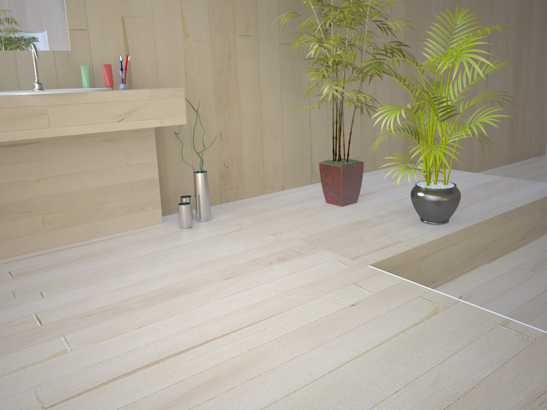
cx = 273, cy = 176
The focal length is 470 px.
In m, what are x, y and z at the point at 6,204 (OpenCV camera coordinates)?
(-1.27, 0.13, 2.25)

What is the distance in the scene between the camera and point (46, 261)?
2.22 meters

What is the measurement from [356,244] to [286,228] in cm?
44

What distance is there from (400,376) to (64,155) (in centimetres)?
189

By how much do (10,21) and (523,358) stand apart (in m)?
2.52

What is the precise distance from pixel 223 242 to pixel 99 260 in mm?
590

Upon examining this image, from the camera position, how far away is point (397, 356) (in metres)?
1.37

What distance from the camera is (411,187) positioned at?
339 centimetres

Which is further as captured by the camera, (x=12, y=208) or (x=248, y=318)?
(x=12, y=208)

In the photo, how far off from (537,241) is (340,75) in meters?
1.78

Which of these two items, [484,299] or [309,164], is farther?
[309,164]

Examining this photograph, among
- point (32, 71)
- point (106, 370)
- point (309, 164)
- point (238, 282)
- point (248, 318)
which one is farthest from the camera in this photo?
point (309, 164)

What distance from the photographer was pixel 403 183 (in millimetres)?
3532

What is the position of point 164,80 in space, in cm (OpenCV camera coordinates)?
(-64, -56, 278)

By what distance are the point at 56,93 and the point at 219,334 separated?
1177mm

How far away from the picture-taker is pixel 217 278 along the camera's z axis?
1.95m

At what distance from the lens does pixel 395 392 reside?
122 cm

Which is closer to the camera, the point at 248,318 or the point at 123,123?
the point at 248,318

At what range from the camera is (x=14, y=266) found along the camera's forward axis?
217cm

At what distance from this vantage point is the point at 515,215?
2.80 metres

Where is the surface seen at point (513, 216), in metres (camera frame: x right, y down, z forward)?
(1.42, 0.23, 2.79)

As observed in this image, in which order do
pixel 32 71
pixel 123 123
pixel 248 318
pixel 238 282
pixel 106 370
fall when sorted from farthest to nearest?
pixel 32 71 > pixel 123 123 > pixel 238 282 > pixel 248 318 > pixel 106 370

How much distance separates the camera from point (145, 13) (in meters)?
2.66
